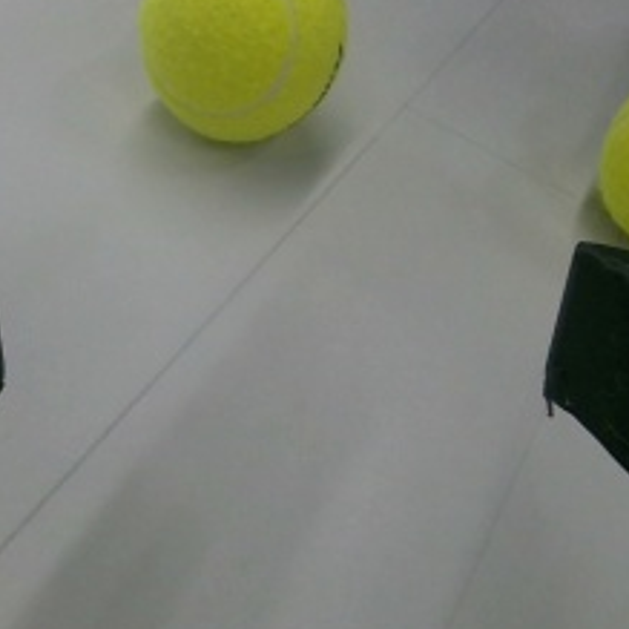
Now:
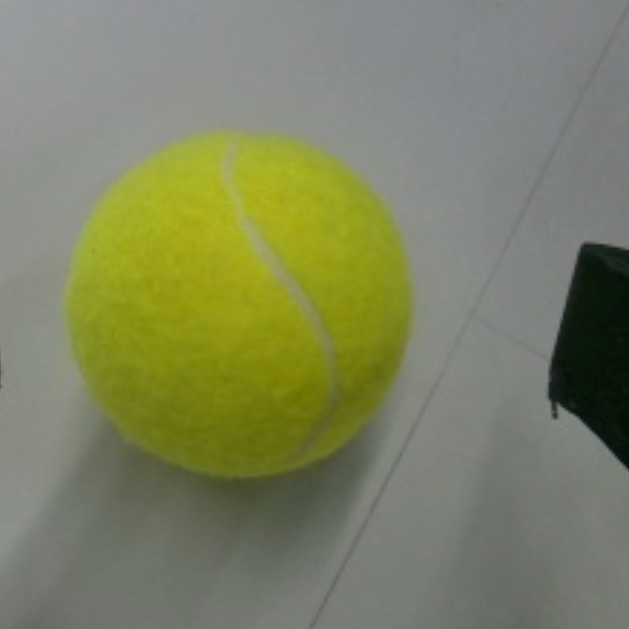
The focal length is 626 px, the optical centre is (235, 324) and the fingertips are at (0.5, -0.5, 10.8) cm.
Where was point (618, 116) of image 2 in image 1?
[530, 11]
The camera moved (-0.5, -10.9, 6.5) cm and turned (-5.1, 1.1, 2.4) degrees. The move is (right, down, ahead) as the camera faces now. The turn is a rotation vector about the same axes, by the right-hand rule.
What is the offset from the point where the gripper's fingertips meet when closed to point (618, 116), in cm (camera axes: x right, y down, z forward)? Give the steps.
Same point in image 1: (530, 11)
Lens distortion: small
Without the rotation = (530, 11) rotated by (5.1, -1.1, -2.4) degrees = (515, -72)
Parallax in y = -72 - 116 = -188 px
Pixels from centre = -72 - 324 = -396 px
Depth = (focal length * move down - pixels from centre * move ahead) / parallax = (626 * (-10.9) - (-396) * 6.5) / (-188) = (-6823.4 - (-2574)) / (-188) = -4249.4 / (-188) = 22.6 cm
Right of the camera ≈ 14.0 cm
Down from the camera ≈ -7.6 cm
Offset = (right, down, depth) - fingertips = (14.0, -7.6, 22.6) - (0.5, -0.5, 10.8) = (13.5, -7.1, 11.8) cm
Between the fingers? no
